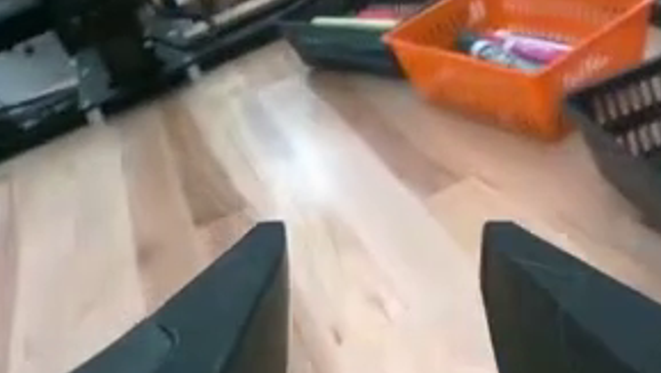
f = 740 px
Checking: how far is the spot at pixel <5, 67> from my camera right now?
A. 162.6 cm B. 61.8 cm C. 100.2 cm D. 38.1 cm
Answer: C.
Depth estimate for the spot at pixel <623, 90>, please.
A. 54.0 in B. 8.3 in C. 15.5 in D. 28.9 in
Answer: C.
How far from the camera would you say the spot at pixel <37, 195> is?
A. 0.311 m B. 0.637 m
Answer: B.
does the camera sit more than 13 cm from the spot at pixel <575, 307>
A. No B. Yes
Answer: A.
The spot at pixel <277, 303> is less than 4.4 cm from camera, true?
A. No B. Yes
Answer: A.
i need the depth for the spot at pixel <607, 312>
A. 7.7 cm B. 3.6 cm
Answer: A.
